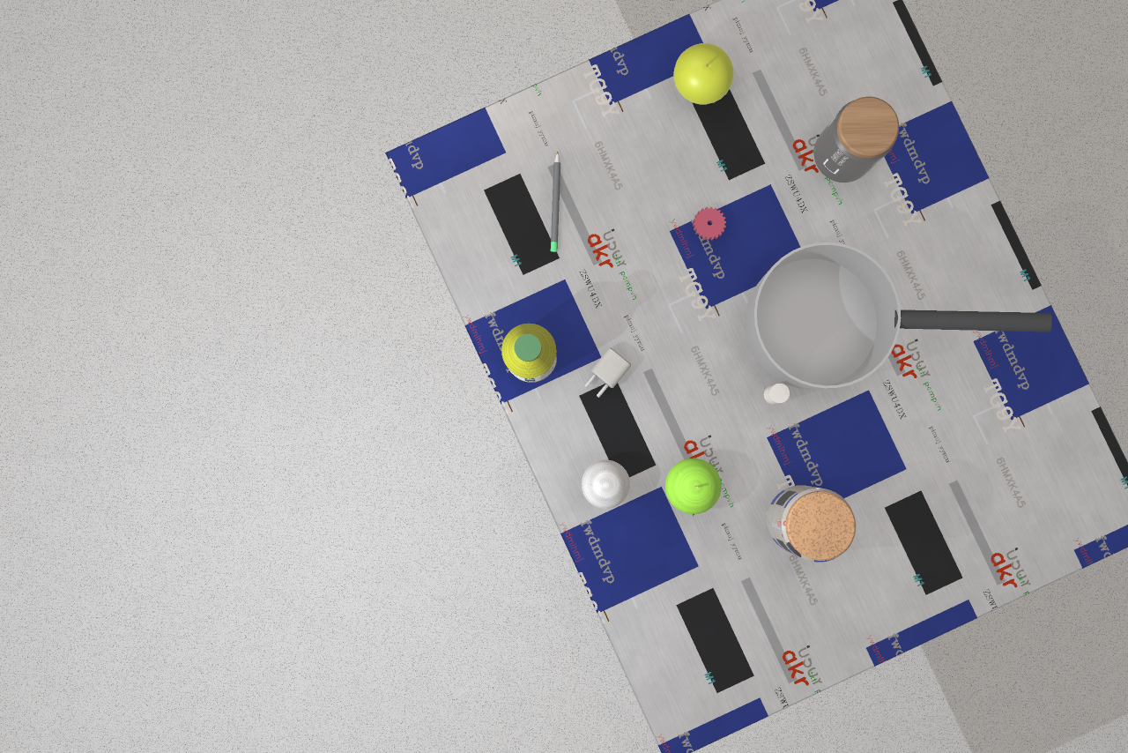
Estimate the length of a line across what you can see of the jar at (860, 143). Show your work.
Actual span ≈ 7.0 cm
Endpoints: (834, 117), (878, 161)
Span in the image = √((878 − 834)² + (161 − 117)²) = 62 px
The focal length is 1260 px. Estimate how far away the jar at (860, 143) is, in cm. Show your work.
Distance = focal length × actual span / span in the image = 1260 × 7.0 / 62 = 142.3 cm
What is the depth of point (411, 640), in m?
2.211
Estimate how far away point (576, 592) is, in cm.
221.4
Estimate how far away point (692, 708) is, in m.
1.531
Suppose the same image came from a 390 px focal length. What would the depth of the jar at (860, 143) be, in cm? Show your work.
Distance = focal length × actual span / span in the image = 390 × 7.0 / 62 = 44.0 cm
